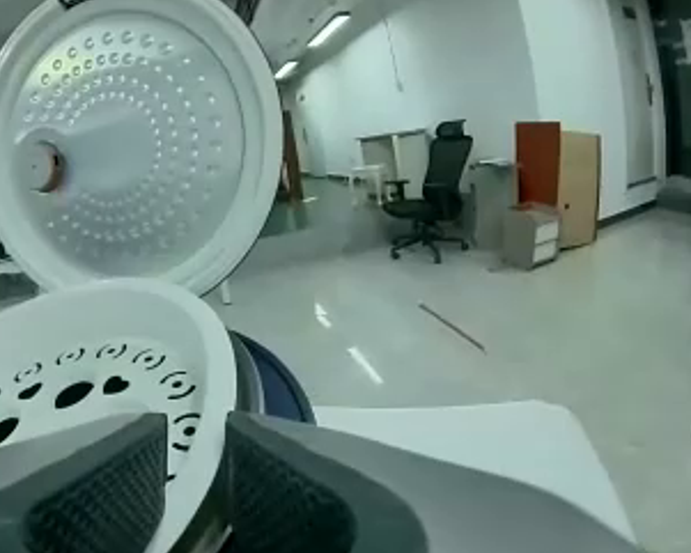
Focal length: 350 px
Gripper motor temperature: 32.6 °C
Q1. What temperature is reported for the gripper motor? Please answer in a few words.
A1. 32.6 °C

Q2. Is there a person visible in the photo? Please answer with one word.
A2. No

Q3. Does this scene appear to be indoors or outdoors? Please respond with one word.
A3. Indoors

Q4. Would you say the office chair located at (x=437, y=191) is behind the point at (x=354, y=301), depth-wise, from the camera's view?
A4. Yes.

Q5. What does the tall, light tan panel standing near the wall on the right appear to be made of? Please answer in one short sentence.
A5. It appears to be made of wood.

